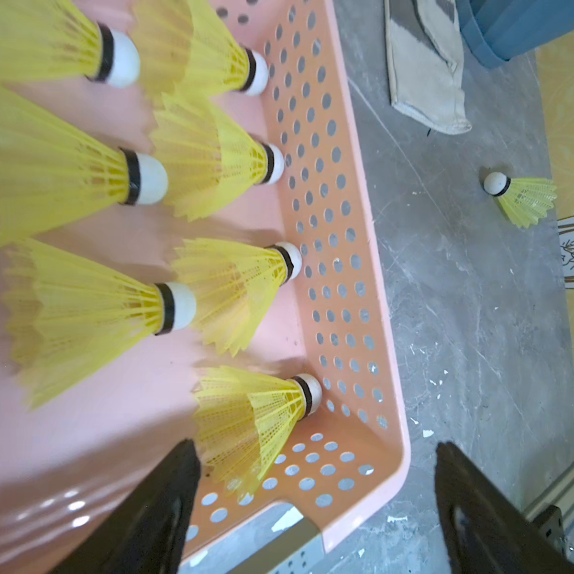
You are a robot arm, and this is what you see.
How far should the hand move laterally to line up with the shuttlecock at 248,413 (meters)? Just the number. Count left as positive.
0.034
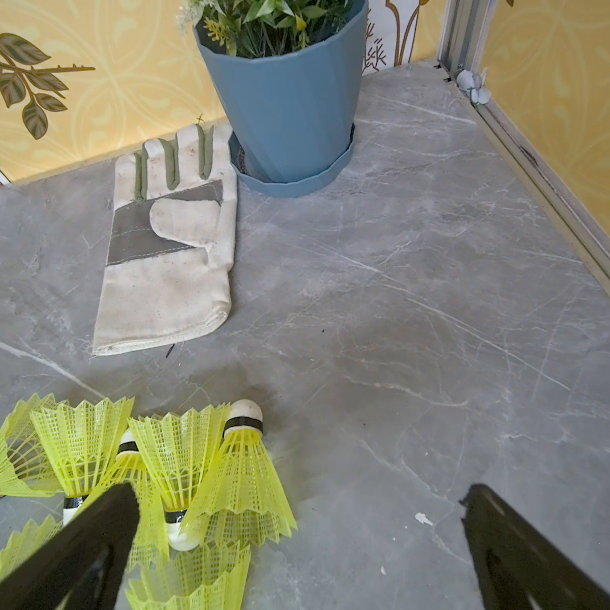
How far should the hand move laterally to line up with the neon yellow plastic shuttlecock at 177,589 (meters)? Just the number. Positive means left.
0.068
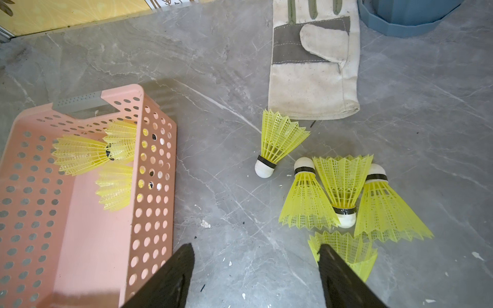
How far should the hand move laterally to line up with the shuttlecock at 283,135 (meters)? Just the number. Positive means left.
-0.037
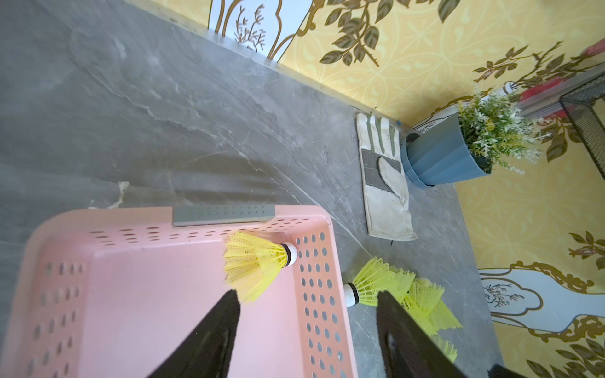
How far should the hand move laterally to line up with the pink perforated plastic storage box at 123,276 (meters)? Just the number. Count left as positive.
0.158
